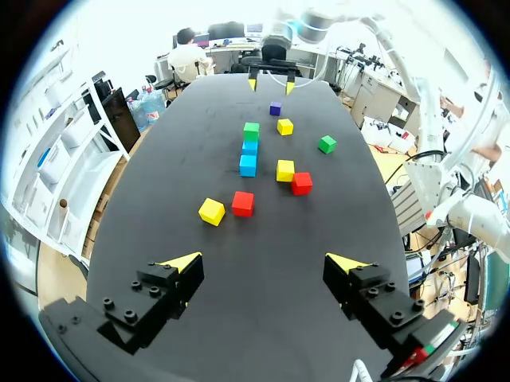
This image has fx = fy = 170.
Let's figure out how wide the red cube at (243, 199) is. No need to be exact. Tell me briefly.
About 3 centimetres across.

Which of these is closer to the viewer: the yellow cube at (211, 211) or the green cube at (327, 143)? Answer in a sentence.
The yellow cube is in front.

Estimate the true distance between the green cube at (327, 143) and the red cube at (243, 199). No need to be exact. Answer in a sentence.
It comes to 24 centimetres.

